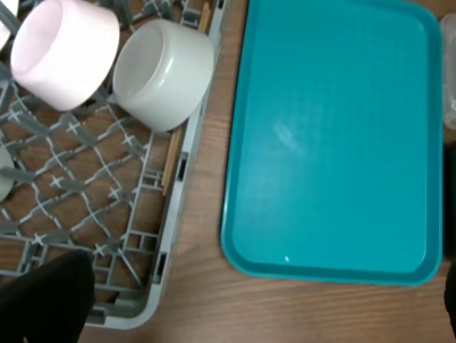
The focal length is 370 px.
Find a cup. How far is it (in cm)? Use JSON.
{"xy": [67, 38], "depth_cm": 34.1}
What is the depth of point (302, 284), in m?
0.465
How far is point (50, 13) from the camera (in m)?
0.352
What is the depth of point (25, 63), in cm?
34.7
